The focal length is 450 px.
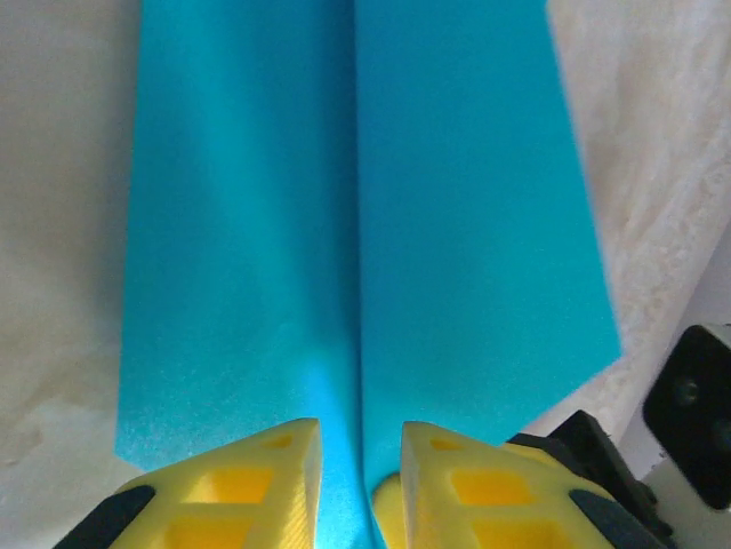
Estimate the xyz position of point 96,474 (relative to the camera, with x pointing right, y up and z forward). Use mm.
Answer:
(-47, -35, 79)

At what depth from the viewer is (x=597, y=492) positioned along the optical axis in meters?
0.06

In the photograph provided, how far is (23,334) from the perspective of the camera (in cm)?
6.3

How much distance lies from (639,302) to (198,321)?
35.0 centimetres

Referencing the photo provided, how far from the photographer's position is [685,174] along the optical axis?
0.961ft

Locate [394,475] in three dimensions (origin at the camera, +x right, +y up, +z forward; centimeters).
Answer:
(1.1, -5.8, 13.3)

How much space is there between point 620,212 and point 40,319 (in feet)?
0.81

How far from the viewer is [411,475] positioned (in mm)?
78

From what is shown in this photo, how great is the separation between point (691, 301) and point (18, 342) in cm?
65.2

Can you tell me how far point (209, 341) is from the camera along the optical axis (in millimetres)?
85

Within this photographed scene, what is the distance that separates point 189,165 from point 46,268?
0.082 ft

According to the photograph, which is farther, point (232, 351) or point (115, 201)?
point (232, 351)

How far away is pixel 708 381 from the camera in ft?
0.44

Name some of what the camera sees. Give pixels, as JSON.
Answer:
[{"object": "teal paper", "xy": [457, 229]}]

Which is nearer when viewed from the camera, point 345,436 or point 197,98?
point 197,98

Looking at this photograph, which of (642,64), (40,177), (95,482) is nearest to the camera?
(40,177)

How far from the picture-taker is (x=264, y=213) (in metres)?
0.08

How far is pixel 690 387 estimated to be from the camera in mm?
138
